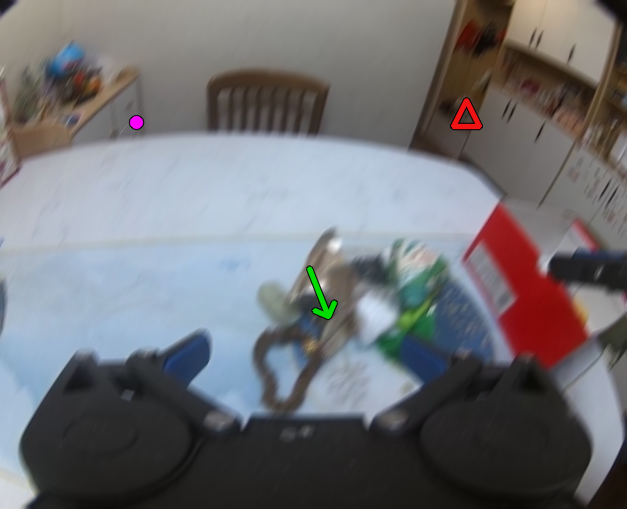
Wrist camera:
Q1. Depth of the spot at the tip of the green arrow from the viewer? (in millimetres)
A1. Roughly 250 mm from the viewpoint.

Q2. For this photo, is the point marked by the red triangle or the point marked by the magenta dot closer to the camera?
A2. The point marked by the magenta dot, I think.

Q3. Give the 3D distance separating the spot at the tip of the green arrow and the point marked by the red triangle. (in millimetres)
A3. About 2870 mm apart.

